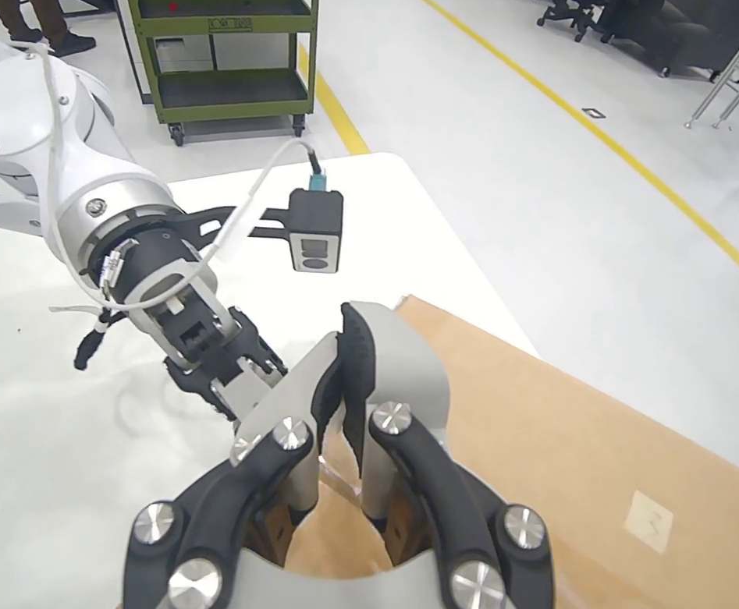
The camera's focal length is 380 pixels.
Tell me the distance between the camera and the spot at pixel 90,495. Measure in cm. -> Roughly 28 centimeters
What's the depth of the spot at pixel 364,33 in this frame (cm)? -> Roughly 236 centimeters
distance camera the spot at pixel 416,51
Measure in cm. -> Roughly 229 centimeters
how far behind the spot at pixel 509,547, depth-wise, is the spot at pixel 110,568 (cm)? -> Roughly 19 centimeters
